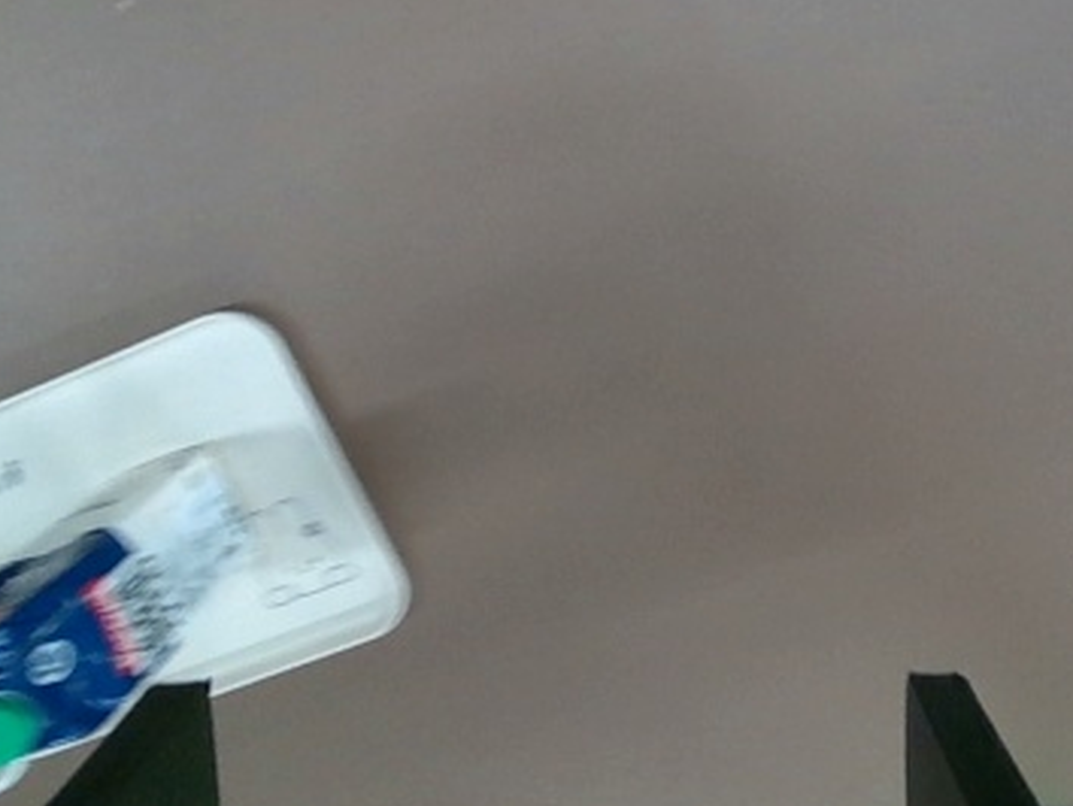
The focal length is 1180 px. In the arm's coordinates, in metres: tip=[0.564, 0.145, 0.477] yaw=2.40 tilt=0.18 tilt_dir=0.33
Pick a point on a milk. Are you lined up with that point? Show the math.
Milk: pixel (50, 652)
Going straight down, the gripper lands at: (685, 138)
Error right in the picture ~ -0.274 m
Error up in the picture ~ -0.200 m
Picture right, in the arm's axes = (cos(yaw), sin(yaw)) = (cos(2.40), sin(2.40)) = (-0.737, 0.675)
Picture up, in the arm's axes = (-sin(yaw), cos(yaw)) = (-0.675, -0.737)
Move = error right * picture right + error up * picture up = -0.274 * (-0.737, 0.675) + (-0.200) * (-0.675, -0.737) = (0.337, -0.038) m
Goal = tip + move = (0.564, 0.145) + (0.337, -0.038) = (0.901, 0.107) m
Length of the move = sqrt(0.337**2 + (-0.038)**2) = 0.339 m
Lined up (within 0.02 m)? 0.339 >= 0.02, so no
